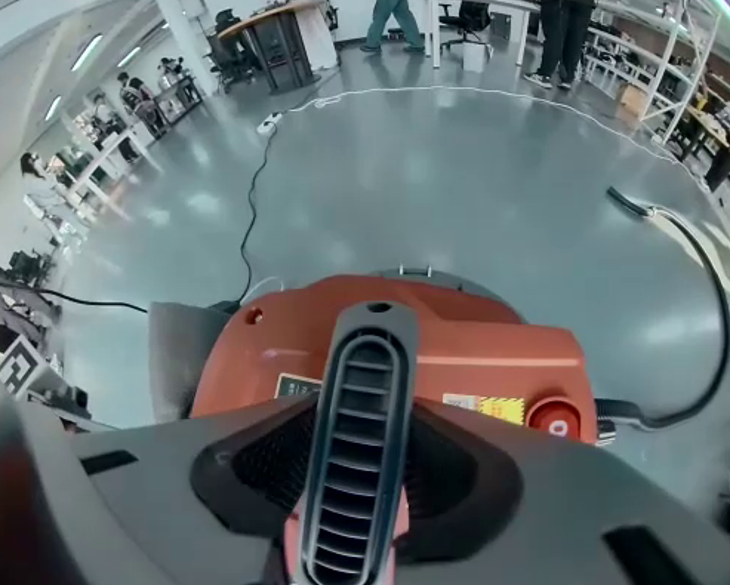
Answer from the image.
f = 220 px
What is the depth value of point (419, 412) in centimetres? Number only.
9.0
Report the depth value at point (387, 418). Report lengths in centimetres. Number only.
9.1
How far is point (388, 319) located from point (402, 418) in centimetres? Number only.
4.5
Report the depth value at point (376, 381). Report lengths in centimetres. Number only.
10.0
